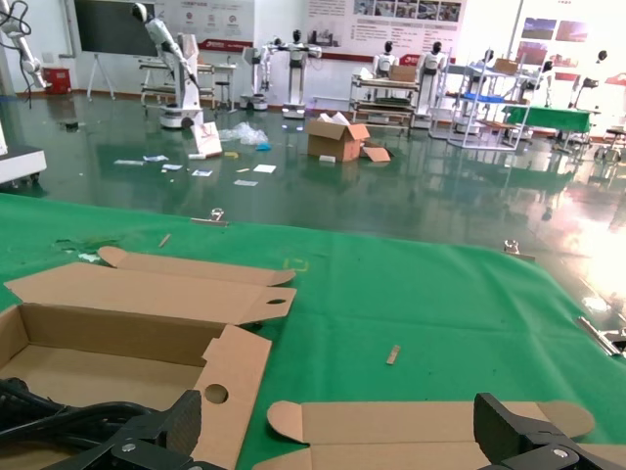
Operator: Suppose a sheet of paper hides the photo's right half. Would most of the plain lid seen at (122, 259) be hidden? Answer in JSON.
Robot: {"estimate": "no"}
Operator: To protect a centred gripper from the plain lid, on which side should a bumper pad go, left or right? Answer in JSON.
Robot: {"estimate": "left"}
